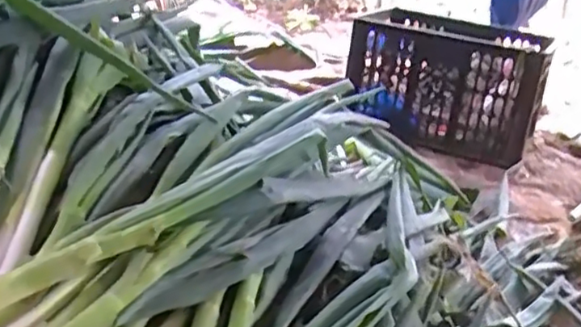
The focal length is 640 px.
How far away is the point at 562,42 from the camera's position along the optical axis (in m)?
2.636

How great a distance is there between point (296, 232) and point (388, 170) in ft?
1.052

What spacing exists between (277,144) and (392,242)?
7.47 inches

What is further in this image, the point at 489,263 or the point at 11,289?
the point at 489,263

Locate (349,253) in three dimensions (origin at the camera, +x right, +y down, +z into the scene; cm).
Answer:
(7.0, 10.8, 76.3)

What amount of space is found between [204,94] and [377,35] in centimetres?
76.1

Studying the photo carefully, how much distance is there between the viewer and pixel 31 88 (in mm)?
753

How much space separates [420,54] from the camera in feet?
4.994

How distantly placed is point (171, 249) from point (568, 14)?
2438mm

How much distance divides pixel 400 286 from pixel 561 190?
866 millimetres

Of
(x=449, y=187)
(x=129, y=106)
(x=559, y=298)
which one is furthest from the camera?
(x=449, y=187)

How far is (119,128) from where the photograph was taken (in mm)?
751

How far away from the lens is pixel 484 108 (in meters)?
1.492

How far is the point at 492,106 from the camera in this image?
1485 mm

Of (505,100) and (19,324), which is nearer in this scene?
(19,324)

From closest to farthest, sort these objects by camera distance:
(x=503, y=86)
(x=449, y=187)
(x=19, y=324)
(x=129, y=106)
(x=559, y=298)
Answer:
(x=19, y=324)
(x=129, y=106)
(x=559, y=298)
(x=449, y=187)
(x=503, y=86)

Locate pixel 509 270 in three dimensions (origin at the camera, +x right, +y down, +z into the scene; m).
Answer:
(0.354, 0.173, 1.028)

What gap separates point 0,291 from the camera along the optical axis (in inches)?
21.66

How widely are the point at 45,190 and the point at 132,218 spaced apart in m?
0.129

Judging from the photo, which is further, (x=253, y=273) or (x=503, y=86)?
(x=503, y=86)

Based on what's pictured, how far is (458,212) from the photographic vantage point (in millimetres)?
1215

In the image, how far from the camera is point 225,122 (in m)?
0.831

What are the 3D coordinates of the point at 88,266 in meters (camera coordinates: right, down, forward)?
(-0.184, 0.094, 0.590)
